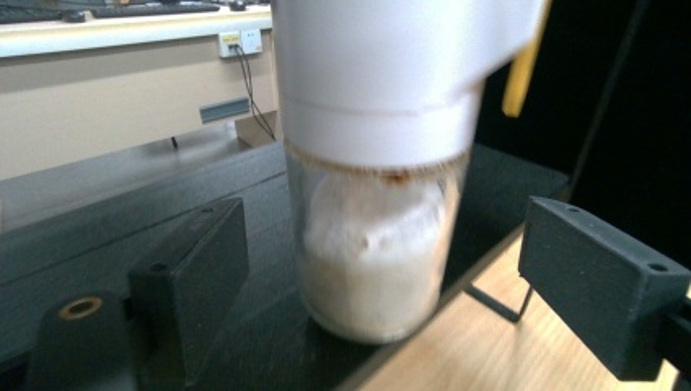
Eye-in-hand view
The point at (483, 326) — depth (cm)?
30.8 cm
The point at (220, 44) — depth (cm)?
126.9 cm
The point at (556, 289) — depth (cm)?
8.6 cm
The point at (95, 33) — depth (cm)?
103.3 cm
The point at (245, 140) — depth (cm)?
180.4 cm
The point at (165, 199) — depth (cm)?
28.0 cm
